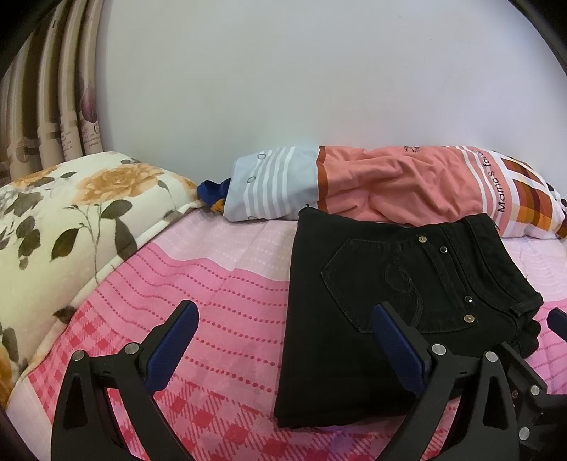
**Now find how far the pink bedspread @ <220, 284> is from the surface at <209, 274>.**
Approximately 2.4 cm.

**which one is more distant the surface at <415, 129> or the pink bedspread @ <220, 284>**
The surface at <415, 129>.

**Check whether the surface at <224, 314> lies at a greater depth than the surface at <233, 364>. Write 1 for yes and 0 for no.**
1

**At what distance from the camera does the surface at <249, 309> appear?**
Approximately 19.4 cm.

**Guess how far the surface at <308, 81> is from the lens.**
Approximately 36.2 cm.

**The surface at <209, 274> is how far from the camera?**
Approximately 23.8 cm.

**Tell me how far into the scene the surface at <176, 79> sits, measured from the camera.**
Approximately 40.3 cm.

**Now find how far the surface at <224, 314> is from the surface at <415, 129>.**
Approximately 47.0 cm.

